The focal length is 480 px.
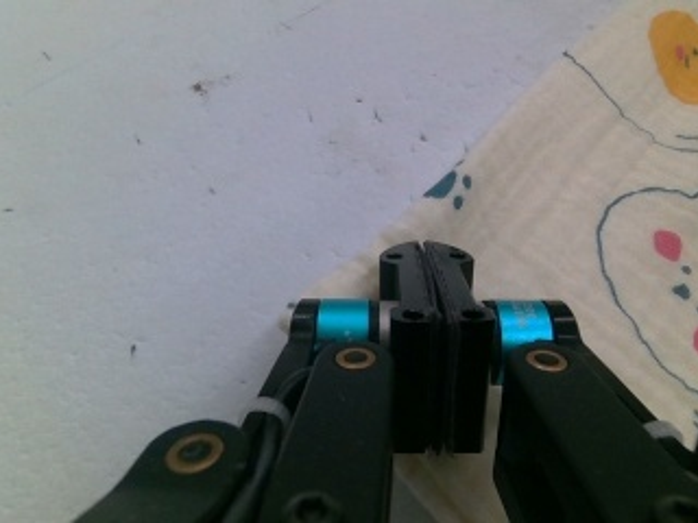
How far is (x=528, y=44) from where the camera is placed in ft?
0.548

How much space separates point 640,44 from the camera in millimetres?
166

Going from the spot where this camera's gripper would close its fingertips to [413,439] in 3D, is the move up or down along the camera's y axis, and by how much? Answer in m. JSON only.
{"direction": "down", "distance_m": 0.022}

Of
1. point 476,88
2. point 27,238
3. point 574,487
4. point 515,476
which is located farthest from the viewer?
point 476,88

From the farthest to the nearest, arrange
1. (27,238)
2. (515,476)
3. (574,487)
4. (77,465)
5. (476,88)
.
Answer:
(476,88) → (27,238) → (77,465) → (515,476) → (574,487)

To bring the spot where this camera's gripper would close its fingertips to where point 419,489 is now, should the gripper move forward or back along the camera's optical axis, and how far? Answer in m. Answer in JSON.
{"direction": "back", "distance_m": 0.032}

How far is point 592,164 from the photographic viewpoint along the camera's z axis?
0.451 ft

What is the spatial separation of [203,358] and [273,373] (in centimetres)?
4.1

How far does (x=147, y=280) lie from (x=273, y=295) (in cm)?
3.2

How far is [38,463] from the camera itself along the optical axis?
0.329 feet

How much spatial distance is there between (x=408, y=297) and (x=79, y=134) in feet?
0.402

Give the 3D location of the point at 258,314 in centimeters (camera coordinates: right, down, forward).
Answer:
(-2.2, 1.3, 11.6)

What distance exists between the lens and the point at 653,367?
0.348ft

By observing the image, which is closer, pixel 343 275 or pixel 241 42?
pixel 343 275

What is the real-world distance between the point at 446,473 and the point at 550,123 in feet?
0.374

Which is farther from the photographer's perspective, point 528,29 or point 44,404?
point 528,29

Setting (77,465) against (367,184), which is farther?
(367,184)

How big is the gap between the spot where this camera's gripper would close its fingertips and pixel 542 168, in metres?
0.059

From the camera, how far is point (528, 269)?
104 mm

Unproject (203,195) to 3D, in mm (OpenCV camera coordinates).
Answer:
(-40, -19, 135)

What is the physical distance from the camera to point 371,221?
12.9cm

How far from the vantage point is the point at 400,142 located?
0.144 metres

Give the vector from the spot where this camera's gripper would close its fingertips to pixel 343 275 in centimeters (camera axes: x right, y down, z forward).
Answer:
(-1.7, -0.4, 0.8)

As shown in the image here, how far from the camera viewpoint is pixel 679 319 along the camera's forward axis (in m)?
0.112

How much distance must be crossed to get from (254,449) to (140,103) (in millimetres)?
133

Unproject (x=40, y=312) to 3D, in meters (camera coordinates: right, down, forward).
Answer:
(-0.074, 0.012, 0.118)

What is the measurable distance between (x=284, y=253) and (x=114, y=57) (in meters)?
0.103
